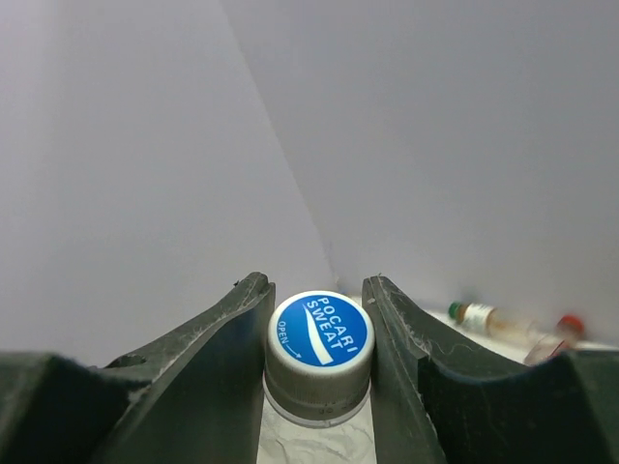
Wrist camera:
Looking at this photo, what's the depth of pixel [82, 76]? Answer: Roughly 689 mm.
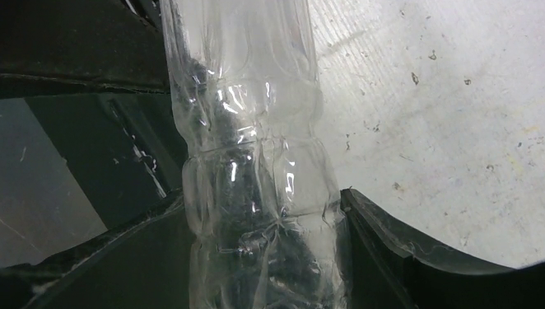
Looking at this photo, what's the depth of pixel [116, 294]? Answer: Roughly 64 mm.
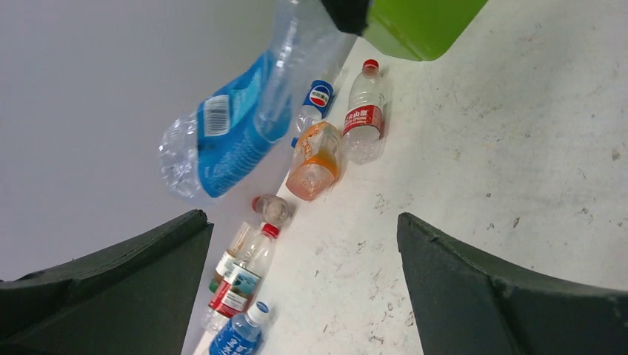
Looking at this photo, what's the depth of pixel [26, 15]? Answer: Roughly 530 mm.
